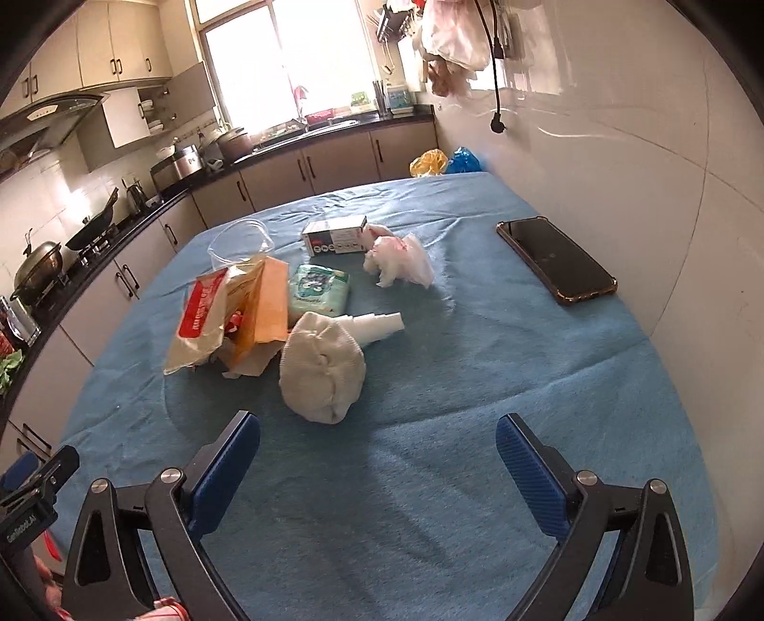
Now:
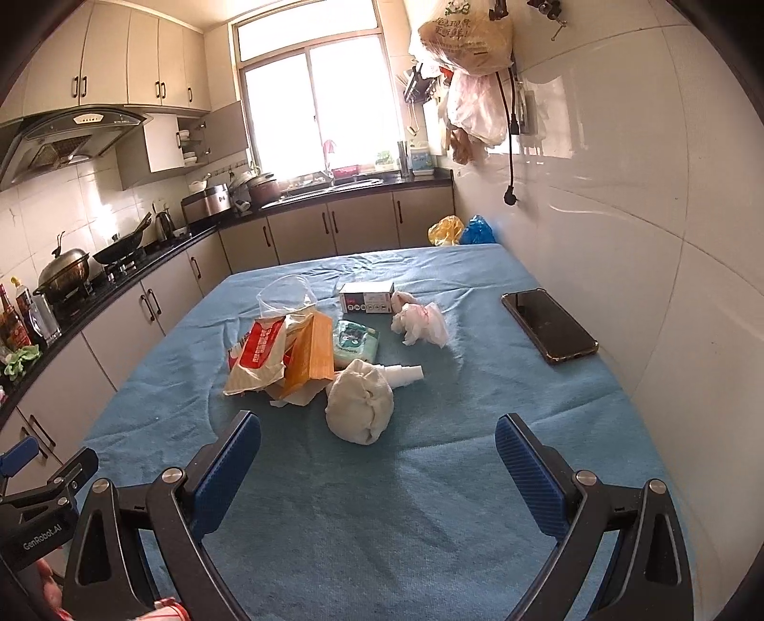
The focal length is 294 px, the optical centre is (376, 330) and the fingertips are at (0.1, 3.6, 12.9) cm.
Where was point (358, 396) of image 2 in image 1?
[311, 364]
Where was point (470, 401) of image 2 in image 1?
[464, 356]
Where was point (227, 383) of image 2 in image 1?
[168, 359]
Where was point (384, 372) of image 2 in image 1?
[350, 326]
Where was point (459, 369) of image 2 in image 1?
[449, 313]
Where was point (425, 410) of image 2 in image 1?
[407, 370]
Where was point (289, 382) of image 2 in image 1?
[238, 349]
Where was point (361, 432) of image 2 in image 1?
[322, 408]
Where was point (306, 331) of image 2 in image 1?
[257, 283]
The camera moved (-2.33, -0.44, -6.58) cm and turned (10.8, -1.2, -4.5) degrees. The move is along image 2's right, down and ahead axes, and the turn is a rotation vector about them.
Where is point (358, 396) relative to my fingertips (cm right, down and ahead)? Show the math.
In image 1: (311, 364)
Lens distortion: small
With the camera's turn undone = (311, 364) rotated by (-10.8, 1.2, 4.5) degrees = (310, 416)
Parallax in x = 310 - 358 = -48 px
Pixels from centre = 310 - 376 = -66 px
Depth = (focal length · move right - pixels from centre · move ahead) / parallax = (294 · (-2.33) - (-66) · (-6.58)) / (-48) = (-685.02 - 434.28) / (-48) = -1119.3 / (-48) = 23.3 cm
Right of the camera ≈ -1.5 cm
Down from the camera ≈ 5.4 cm
Offset = (right, down, depth) - fingertips = (-1.5, 5.4, 23.3) - (0.1, 3.6, 12.9) = (-1.6, 1.8, 10.4) cm
Would closing now pinch that exact spot? no
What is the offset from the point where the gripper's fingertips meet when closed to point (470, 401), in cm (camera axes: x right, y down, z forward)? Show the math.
In image 1: (464, 356)
Lens distortion: too large to triangulate
Depth ≈ 27.0 cm
Right of the camera ≈ 9.1 cm
Down from the camera ≈ 6.8 cm
Offset = (right, down, depth) - fingertips = (9.1, 6.8, 27.0) - (0.1, 3.6, 12.9) = (9.0, 3.2, 14.1) cm
Would closing now pinch that exact spot? no
